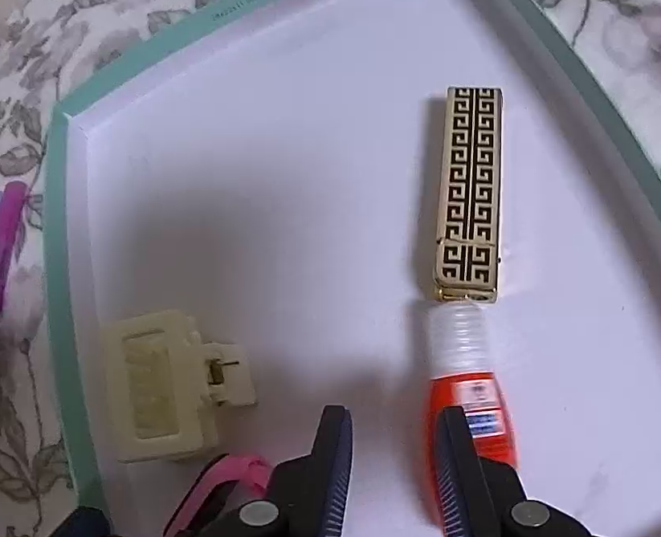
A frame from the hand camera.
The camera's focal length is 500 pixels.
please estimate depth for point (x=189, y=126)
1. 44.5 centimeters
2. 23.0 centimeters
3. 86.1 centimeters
2.
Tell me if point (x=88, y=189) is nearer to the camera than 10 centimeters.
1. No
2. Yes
1.
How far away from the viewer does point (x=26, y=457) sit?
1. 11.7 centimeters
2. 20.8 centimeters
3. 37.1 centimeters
2.
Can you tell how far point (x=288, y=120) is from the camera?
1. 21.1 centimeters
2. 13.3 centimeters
1.
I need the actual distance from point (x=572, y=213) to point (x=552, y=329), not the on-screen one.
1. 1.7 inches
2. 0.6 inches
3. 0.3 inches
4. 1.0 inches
1.
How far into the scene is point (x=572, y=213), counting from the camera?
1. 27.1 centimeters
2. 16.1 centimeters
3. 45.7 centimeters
2.
